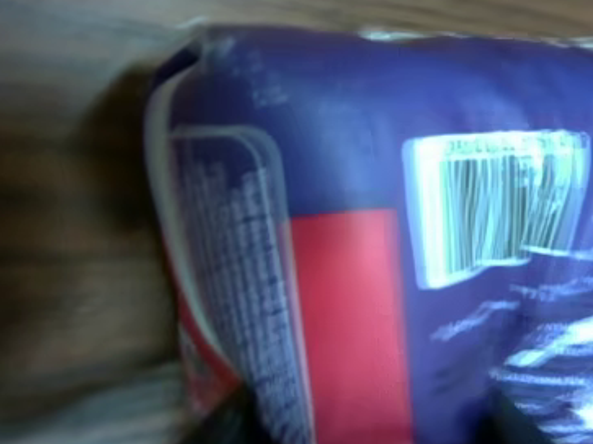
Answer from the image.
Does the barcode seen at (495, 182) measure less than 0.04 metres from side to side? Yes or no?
Yes.
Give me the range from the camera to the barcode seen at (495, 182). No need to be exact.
Approx. 0.07 metres.
